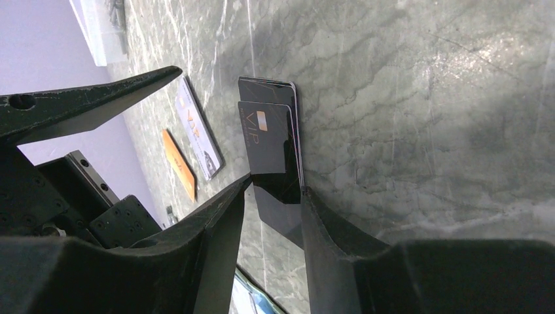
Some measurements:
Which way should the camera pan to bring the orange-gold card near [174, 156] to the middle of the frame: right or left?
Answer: Left.
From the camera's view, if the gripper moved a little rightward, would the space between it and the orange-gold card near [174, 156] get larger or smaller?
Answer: Larger.
